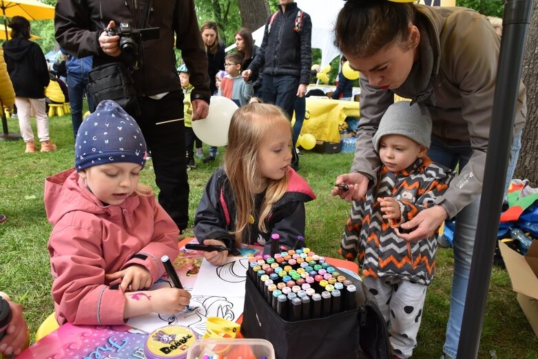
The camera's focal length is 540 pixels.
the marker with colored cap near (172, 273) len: 0.13 m
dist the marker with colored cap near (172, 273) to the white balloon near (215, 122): 1.96 m
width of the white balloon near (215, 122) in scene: 0.21 m
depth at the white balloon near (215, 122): 3.07 m
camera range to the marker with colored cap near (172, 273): 1.18 m
